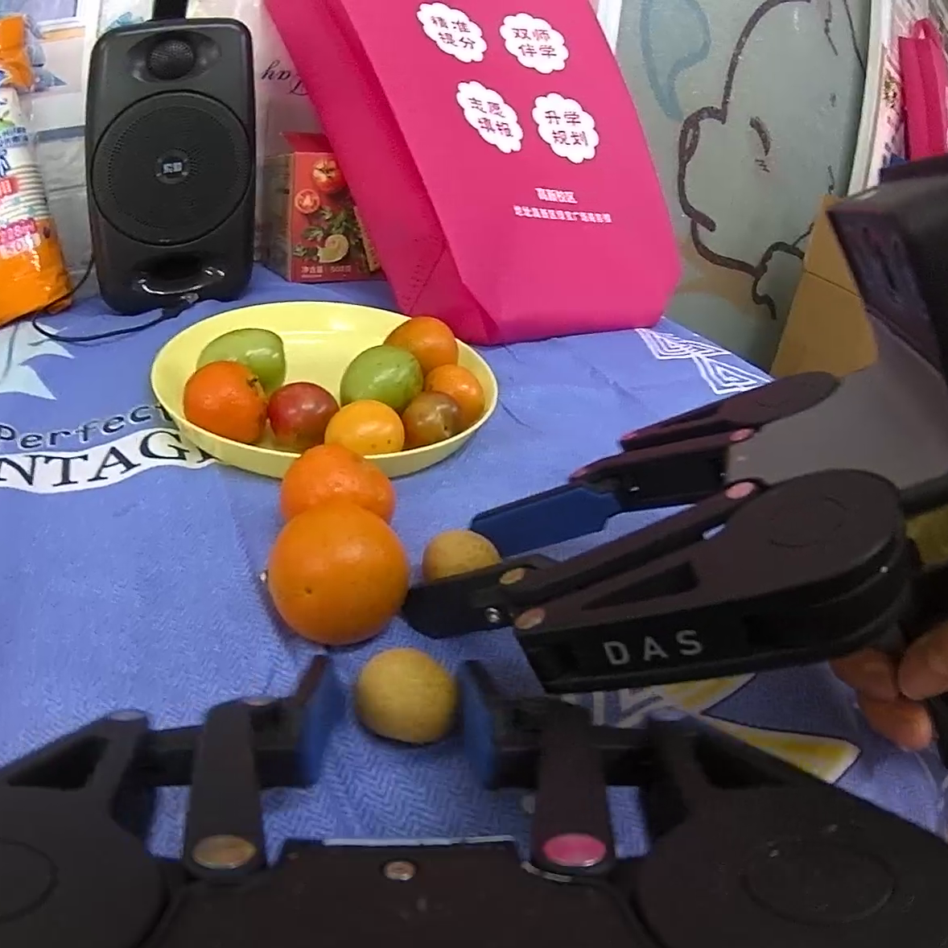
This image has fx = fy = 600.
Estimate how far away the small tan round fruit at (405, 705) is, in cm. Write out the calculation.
Real span ≈ 2.5 cm
Opposite edges: (405, 648), (405, 743)
Span in pixels = 743 − 648 = 95 px
Distance from the camera = focal length × real span ÷ span in pixels = 600 × 2.5 ÷ 95 = 15.8 cm
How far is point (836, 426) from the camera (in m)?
0.125
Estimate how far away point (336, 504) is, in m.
0.183
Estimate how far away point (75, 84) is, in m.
0.356
